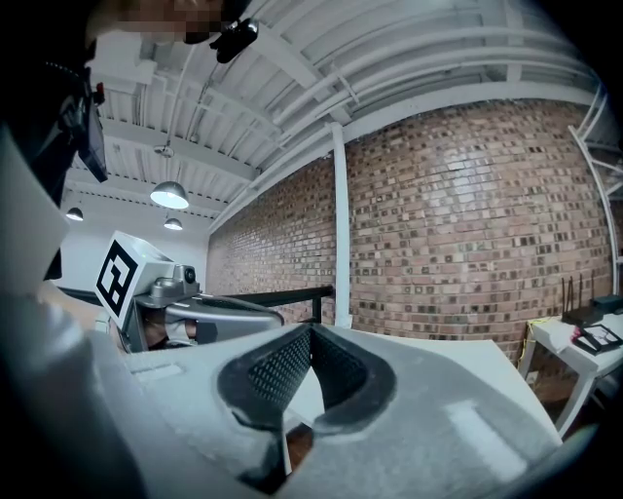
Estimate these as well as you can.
Prompt: How far back from the lens is the point at (358, 243)?
[A] 110 cm
[B] 61 cm
Response: A

Prompt: What distance is the point at (260, 274) from the camera at?
[A] 109 cm
[B] 602 cm
[C] 193 cm
[D] 341 cm
Response: C

Prompt: Tell me if the point at (229, 246) is farther away than the point at (342, 249).
[A] Yes
[B] No
Response: A

Prompt: what is distance between the point at (311, 187) and the point at (358, 243)
[A] 84 cm
[B] 47 cm
Response: A

Prompt: how far away is the point at (311, 187) from the camera in this shot
[A] 152 cm
[B] 70 cm
Response: A

